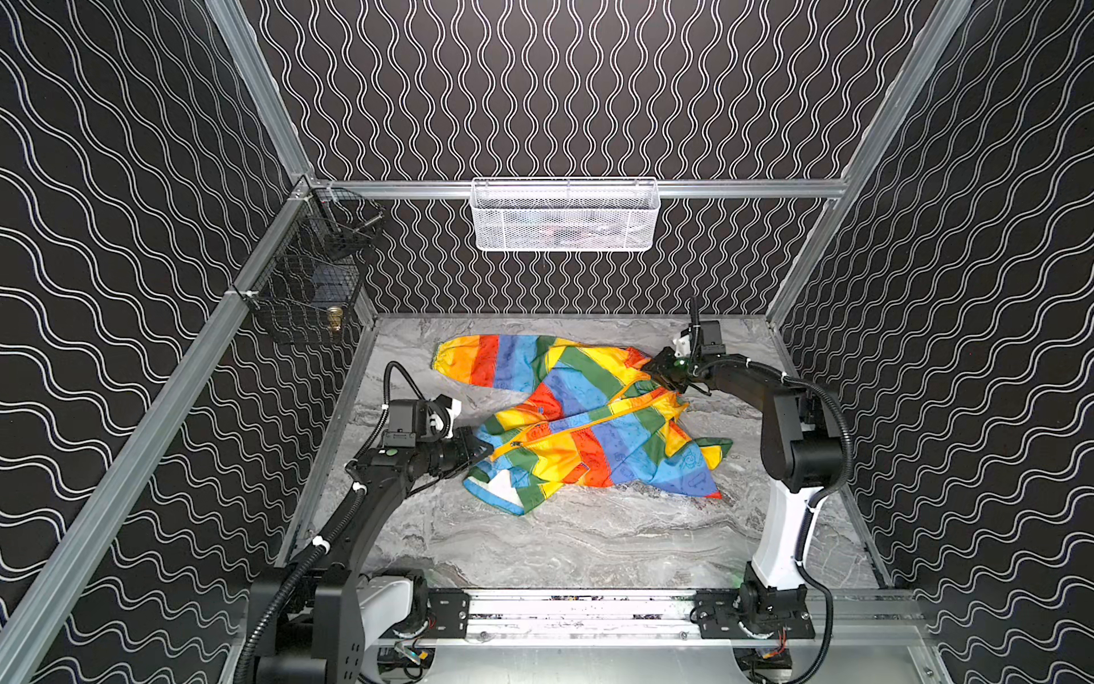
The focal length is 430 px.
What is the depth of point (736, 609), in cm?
75.6
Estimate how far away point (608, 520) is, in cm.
86.6
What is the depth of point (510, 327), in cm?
120.2
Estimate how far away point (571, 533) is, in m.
0.849
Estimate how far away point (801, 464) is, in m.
0.550
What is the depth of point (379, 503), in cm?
53.8
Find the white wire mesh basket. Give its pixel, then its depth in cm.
(614, 221), 96.4 cm
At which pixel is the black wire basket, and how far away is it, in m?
(306, 291), 0.955 m
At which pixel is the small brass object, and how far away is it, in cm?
(334, 312), 82.3 cm
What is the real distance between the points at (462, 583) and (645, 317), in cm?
82.6
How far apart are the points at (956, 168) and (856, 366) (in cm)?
39.5
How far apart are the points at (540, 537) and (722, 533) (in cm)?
36.2
